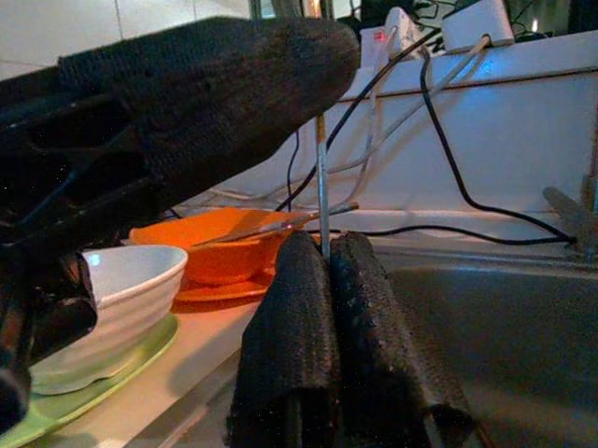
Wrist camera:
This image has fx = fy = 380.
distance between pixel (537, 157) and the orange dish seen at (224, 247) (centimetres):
37
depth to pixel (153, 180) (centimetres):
7
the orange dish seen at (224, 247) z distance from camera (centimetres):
35
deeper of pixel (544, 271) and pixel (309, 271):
pixel (544, 271)
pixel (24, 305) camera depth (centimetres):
6
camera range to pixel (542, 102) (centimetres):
42
